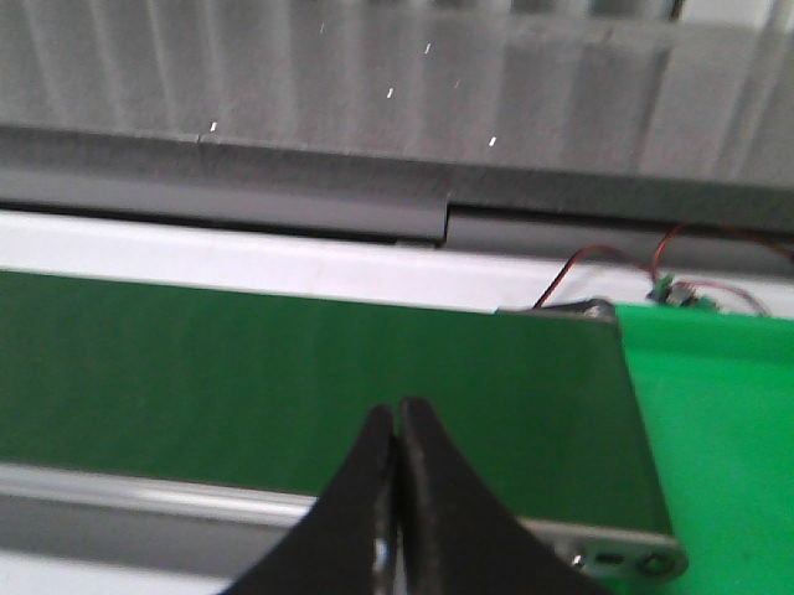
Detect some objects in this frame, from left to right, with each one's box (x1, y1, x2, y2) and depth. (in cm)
- dark green board: [0, 273, 670, 533]; 33.2 cm
- black plastic part: [497, 298, 618, 324]; 37.9 cm
- bright green mat: [619, 306, 794, 595]; 40.9 cm
- small green electronic component: [648, 274, 720, 311]; 46.2 cm
- red wire: [676, 280, 770, 316]; 47.4 cm

